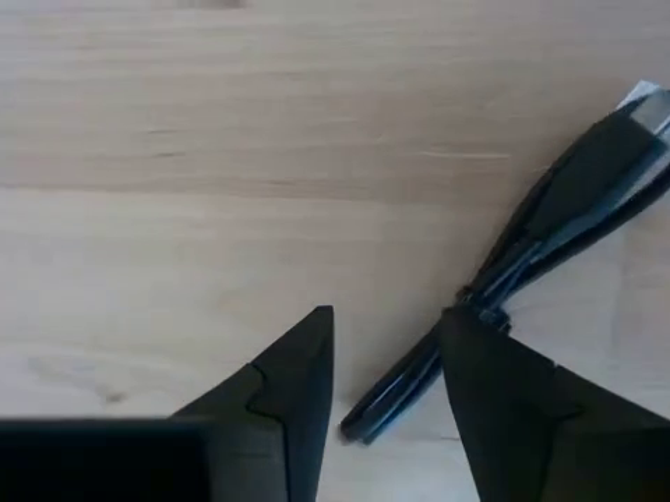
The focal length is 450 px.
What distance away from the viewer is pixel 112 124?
0.122 metres

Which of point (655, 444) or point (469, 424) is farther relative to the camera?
point (469, 424)

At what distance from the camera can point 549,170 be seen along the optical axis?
0.342 ft

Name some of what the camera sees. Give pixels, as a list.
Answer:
- black USB cable (577, 195)

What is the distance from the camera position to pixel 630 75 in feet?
0.330

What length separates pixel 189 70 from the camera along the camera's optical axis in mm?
115

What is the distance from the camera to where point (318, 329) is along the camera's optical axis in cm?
8.9

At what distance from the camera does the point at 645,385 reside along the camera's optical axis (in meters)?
0.117

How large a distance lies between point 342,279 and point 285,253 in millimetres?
17

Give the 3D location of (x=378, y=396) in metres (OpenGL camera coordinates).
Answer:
(0.012, -0.041, -0.126)

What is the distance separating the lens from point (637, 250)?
4.21 inches

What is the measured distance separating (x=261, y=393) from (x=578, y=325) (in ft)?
0.288

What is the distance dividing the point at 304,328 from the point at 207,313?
5.2cm

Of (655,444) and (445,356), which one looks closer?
(655,444)

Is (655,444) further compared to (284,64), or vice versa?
(284,64)

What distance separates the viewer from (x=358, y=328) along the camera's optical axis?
12.6cm

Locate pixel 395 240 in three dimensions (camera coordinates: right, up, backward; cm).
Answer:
(1.6, 0.3, -11.8)

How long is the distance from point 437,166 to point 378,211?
18 millimetres
